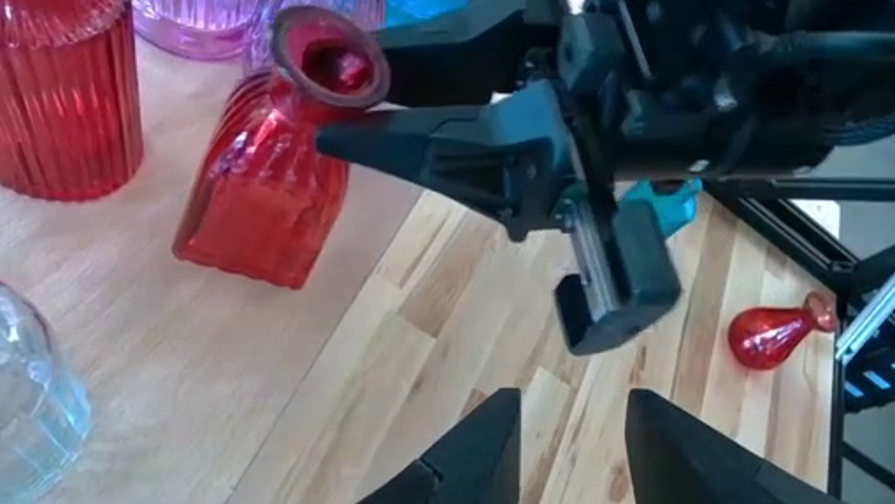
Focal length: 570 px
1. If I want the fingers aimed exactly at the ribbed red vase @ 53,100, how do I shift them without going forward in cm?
left 17.2, up 5.9
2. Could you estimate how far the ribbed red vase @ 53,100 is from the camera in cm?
19.1
